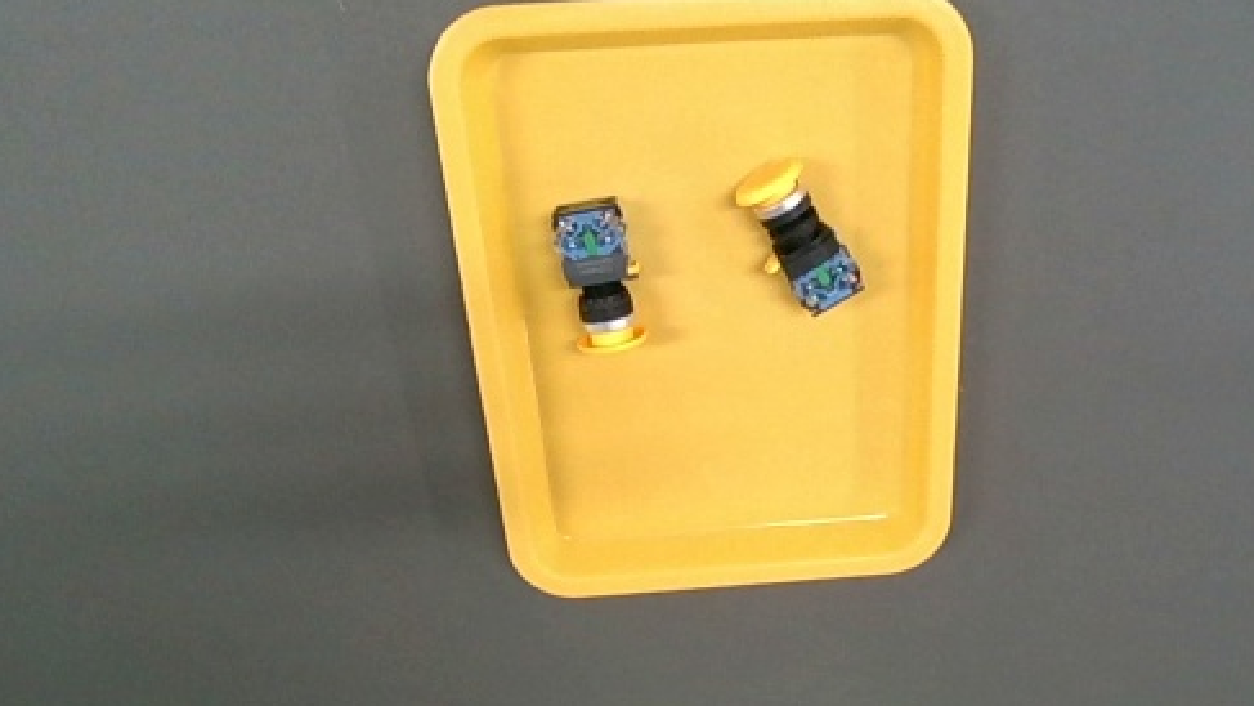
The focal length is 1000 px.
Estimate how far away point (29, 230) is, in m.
0.52
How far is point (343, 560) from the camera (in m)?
0.62
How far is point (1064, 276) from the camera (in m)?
0.57
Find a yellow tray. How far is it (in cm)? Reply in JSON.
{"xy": [768, 444], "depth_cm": 60.1}
